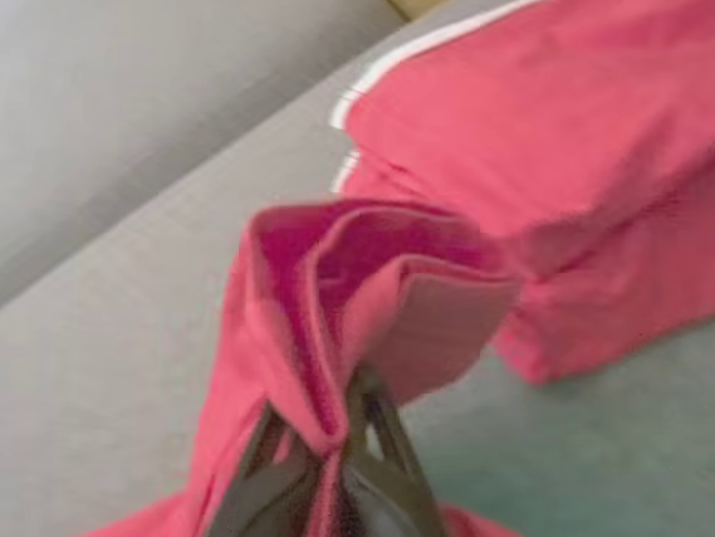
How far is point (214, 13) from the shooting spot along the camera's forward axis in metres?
0.567

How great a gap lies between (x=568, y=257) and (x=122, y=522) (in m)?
0.162

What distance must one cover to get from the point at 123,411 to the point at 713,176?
217mm

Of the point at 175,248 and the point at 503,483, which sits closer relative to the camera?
the point at 503,483

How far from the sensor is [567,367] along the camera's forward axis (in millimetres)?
176

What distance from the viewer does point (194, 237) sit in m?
0.313

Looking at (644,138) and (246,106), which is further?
(246,106)

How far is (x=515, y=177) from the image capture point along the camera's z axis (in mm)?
184

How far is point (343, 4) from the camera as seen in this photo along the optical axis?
20.71 inches

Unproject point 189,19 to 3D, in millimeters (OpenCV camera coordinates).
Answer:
(-153, -224, 574)

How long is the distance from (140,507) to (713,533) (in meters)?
0.173

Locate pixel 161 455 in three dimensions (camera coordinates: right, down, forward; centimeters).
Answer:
(-7.2, 6.9, 21.8)

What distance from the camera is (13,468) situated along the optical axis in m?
0.246

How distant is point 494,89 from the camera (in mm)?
216

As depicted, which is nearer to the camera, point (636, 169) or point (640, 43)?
point (636, 169)

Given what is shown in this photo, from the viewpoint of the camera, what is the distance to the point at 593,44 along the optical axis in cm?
23.0

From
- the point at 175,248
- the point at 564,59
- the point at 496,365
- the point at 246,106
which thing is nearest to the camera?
the point at 496,365

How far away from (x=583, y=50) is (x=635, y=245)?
0.288 feet

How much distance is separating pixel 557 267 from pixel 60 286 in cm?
28.2

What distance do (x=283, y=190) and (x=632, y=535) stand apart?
0.214 metres

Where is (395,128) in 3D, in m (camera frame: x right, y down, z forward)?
(0.014, -0.052, 0.240)

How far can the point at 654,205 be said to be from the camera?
173 millimetres

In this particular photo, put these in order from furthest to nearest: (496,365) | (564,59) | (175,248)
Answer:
(175,248), (564,59), (496,365)
